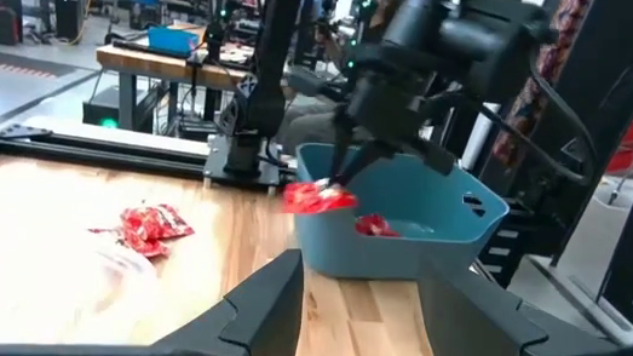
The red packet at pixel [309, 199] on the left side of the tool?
yes

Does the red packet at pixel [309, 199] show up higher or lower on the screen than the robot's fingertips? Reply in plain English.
In the 2D image, the red packet at pixel [309, 199] appears higher than the robot's fingertips.

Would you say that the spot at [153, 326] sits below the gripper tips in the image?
Yes.

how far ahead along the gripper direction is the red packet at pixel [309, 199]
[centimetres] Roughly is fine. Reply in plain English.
The axial distance from the jaws to the red packet at pixel [309, 199] is 29 centimetres.

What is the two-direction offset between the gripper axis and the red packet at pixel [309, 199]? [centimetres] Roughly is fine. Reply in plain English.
In the end effector's frame, pointing the fingers straight at the red packet at pixel [309, 199] calls for a shift of 3 centimetres left and 8 centimetres down.

